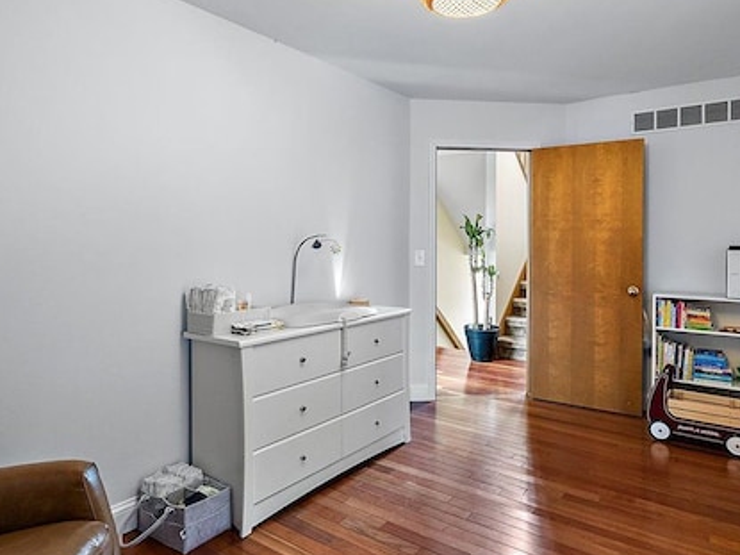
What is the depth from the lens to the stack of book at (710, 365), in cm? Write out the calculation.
Edge pixels: (692, 370), (731, 370)
Physical size across the line of sight ≈ 26.1 cm
Size in pixels = 731 − 692 = 39 px
Focal length ≈ 540 px
Distance from the camera = focal length × physical size ÷ size in pixels = 540 × 26.1 ÷ 39 = 361.4 cm
